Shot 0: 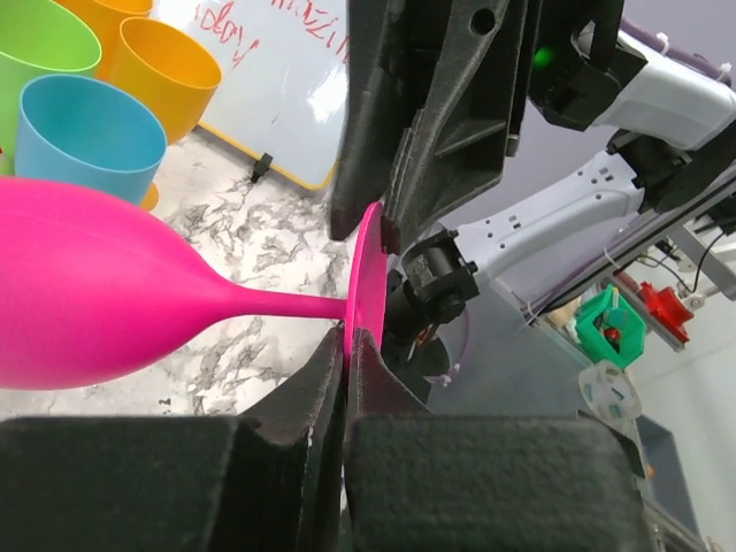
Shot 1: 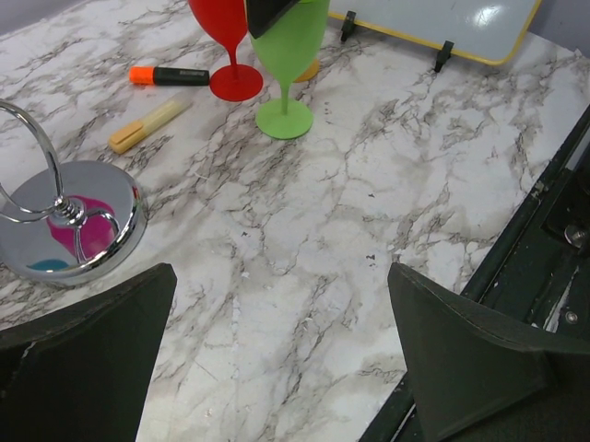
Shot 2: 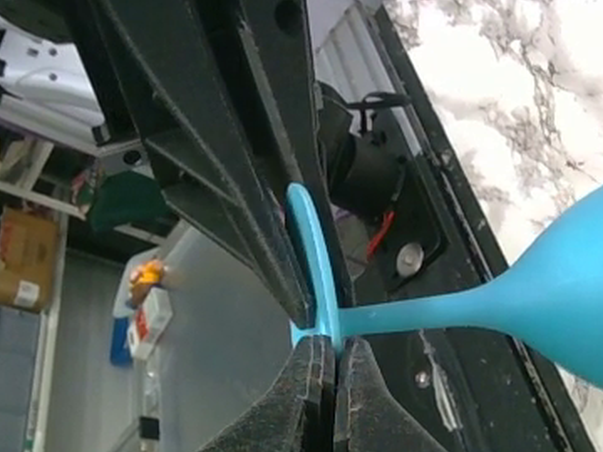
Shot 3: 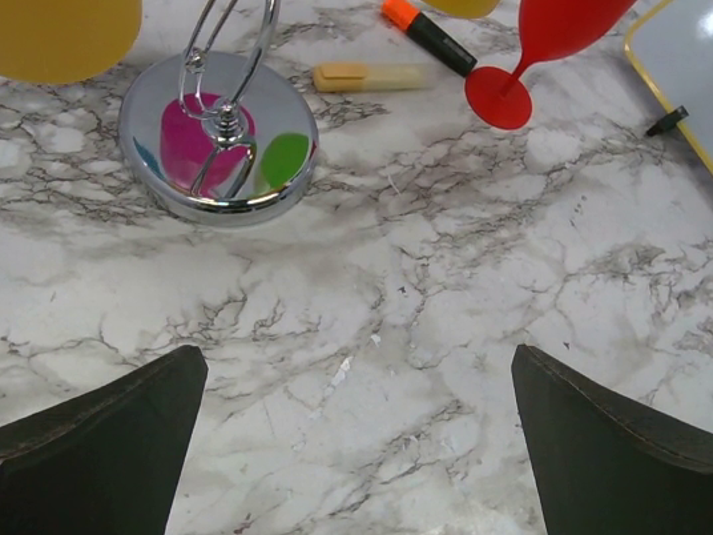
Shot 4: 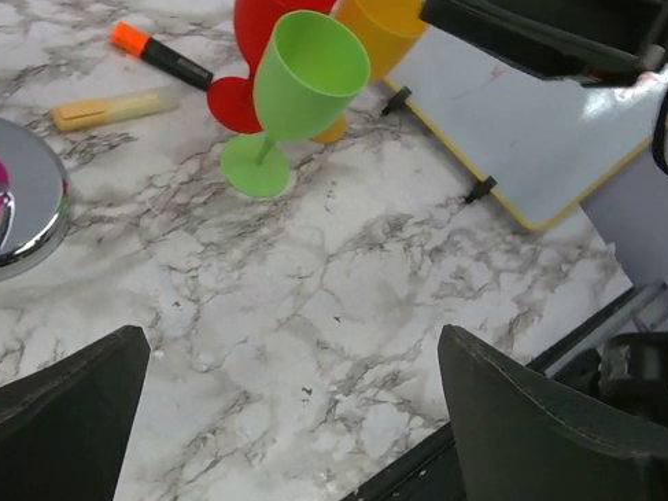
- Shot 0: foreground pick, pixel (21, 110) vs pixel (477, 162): Pixel (477, 162)
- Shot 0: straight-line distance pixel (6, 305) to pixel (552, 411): 0.73 meters
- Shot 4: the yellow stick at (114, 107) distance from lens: 0.50 meters
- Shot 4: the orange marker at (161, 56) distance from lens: 0.55 meters
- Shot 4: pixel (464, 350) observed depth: 0.13 meters
